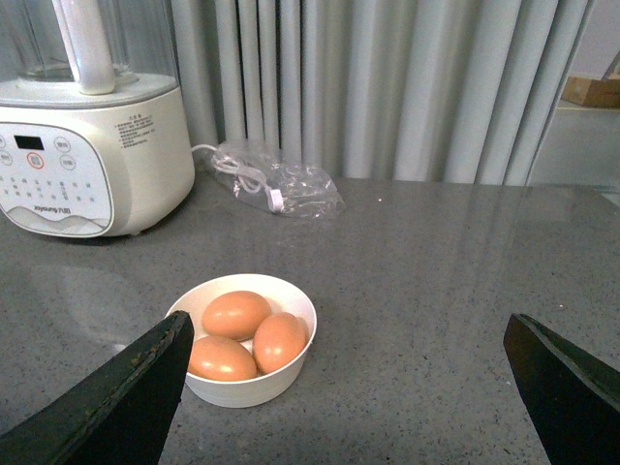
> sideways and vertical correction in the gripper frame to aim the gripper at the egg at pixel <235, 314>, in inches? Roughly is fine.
Shift 3 inches left and 6 inches down.
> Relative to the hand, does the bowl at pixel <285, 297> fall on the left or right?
Hmm, left.
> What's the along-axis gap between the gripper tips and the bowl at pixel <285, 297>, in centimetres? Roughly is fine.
Estimated 19 centimetres.
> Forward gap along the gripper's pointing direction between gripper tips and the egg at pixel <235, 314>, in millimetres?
About 165 millimetres along the axis.
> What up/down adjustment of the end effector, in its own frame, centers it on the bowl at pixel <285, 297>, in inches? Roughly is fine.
The gripper should go 6 inches down.
